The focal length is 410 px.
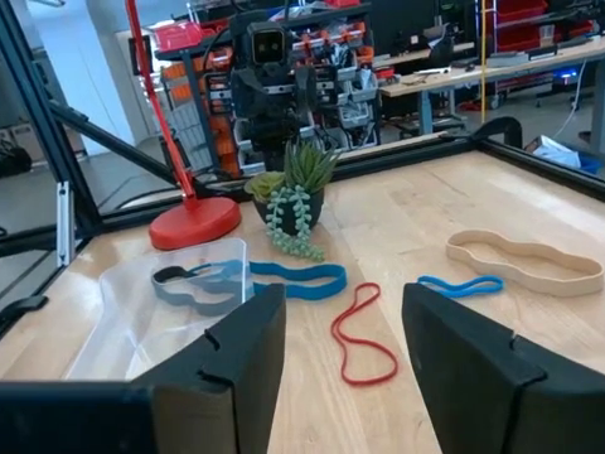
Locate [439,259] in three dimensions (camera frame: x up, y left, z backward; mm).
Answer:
(-34, -146, -437)

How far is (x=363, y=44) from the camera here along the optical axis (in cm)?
219.0

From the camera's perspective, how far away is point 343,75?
2212 mm

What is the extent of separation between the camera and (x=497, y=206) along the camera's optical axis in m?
0.52

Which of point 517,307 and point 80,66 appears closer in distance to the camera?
point 517,307

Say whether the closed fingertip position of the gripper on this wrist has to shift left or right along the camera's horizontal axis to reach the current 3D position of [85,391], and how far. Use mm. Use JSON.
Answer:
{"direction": "left", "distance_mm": 30}

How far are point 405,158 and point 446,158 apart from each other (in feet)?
0.24

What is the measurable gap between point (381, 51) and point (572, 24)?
5.951 feet

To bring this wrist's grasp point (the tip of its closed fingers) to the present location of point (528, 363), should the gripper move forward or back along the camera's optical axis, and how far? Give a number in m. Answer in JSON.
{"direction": "back", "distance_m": 0.046}

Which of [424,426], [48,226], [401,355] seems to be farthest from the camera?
[48,226]

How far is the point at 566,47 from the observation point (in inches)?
98.39

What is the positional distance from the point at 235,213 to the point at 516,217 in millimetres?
388

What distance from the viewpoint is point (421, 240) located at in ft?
1.58

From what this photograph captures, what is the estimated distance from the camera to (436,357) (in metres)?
0.08

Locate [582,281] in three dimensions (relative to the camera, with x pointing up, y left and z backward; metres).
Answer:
(-0.046, -0.233, -0.337)

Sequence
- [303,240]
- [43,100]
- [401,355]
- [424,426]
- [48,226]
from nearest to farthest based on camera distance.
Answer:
[424,426]
[401,355]
[303,240]
[43,100]
[48,226]

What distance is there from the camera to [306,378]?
316 millimetres

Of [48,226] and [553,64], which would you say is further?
[553,64]

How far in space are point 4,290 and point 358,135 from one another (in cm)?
247.5

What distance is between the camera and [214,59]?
2.35 metres

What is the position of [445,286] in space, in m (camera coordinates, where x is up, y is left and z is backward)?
(-0.056, -0.134, -0.382)

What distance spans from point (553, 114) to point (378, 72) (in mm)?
2308

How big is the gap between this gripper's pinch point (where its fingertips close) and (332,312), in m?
0.29

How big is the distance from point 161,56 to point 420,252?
7.998ft

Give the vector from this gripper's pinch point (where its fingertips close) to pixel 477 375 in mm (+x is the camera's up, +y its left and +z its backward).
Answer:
(-6, -19, 40)

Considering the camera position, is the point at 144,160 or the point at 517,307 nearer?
the point at 517,307

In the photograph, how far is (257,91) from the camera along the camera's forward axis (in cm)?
53.4
